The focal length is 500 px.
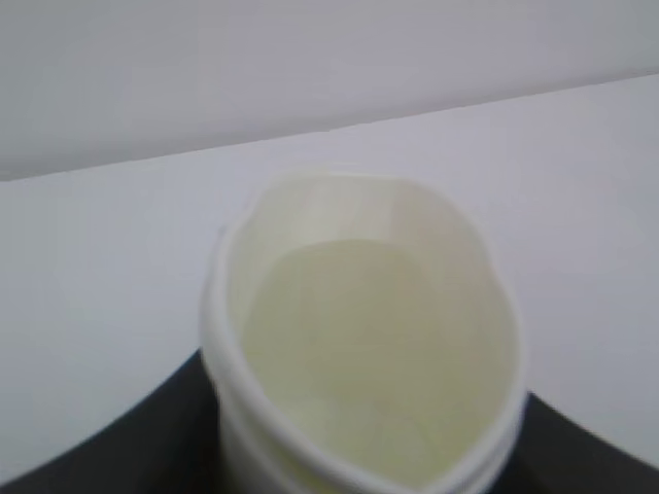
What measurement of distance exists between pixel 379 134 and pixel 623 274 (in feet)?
0.676

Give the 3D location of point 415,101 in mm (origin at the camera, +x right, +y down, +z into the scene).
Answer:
(74, -111, 438)

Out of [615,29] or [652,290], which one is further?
[615,29]

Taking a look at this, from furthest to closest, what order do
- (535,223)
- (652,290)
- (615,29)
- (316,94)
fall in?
(615,29) → (316,94) → (535,223) → (652,290)

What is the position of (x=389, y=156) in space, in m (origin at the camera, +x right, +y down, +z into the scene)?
(0.045, -0.055, 0.378)

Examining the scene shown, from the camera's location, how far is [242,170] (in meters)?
0.346

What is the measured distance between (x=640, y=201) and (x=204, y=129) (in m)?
0.306

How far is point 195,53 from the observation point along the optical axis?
324 mm

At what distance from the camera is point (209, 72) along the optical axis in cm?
33.6

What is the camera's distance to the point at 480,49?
438mm

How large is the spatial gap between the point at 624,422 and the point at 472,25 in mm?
327

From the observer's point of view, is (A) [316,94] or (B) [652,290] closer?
(B) [652,290]

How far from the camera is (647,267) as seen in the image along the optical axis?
287 millimetres

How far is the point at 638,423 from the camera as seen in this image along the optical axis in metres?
0.199

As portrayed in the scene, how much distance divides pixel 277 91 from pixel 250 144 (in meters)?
0.045

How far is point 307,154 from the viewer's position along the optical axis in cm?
37.0

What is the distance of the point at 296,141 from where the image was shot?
1.287 feet

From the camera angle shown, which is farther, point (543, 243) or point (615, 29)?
point (615, 29)

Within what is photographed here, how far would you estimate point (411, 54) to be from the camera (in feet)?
1.330

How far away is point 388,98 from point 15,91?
0.264 metres

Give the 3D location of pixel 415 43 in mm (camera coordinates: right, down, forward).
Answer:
(68, -147, 402)

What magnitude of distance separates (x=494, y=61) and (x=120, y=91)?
0.315m

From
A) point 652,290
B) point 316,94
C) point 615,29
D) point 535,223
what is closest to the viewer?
point 652,290
